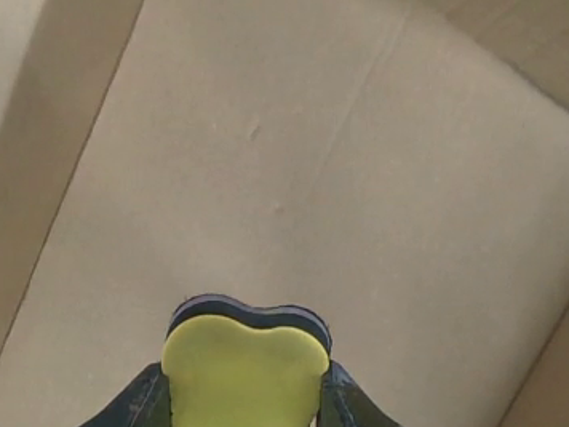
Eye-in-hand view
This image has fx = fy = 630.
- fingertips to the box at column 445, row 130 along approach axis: 4 in
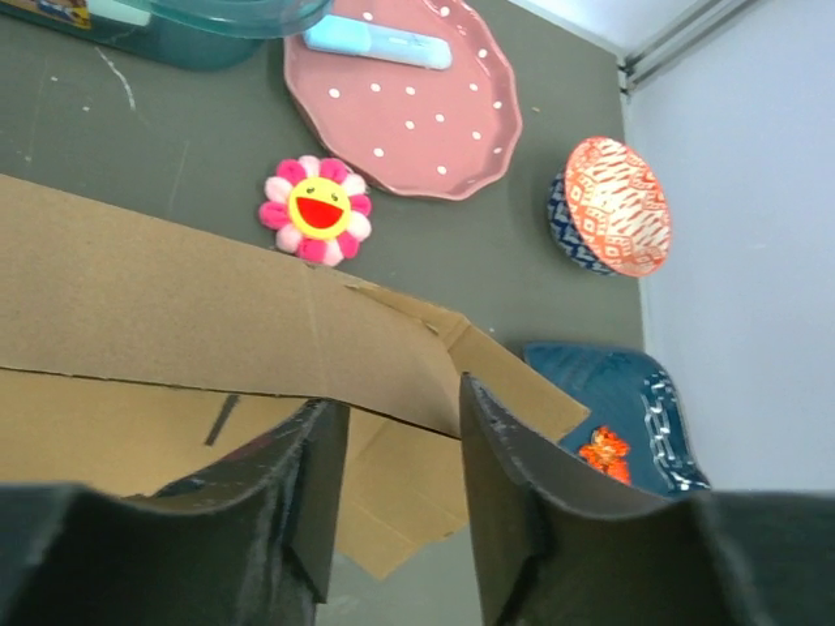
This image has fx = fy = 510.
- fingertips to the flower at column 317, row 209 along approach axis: 7 in
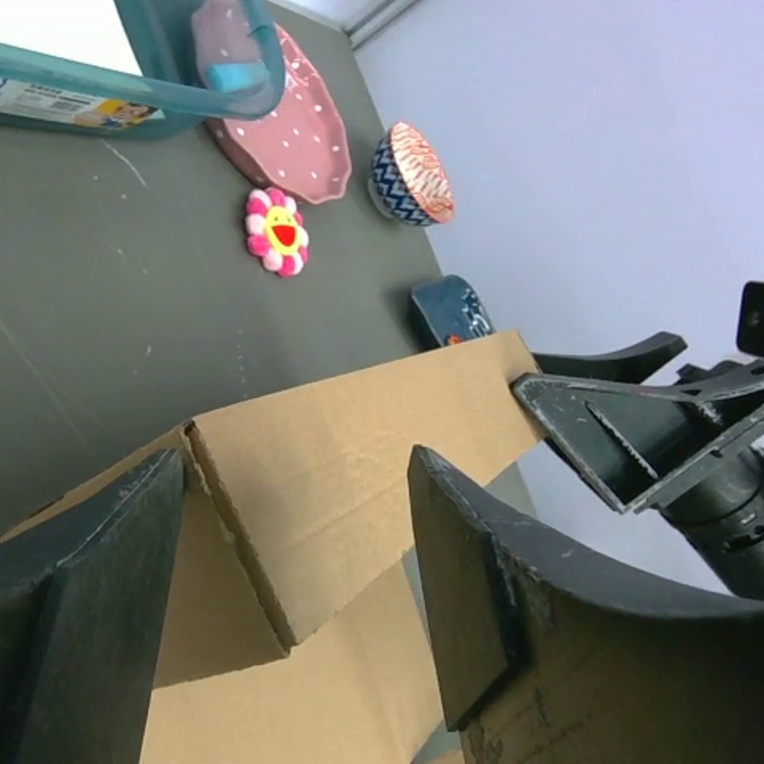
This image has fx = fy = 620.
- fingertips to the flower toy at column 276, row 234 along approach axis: 13 in
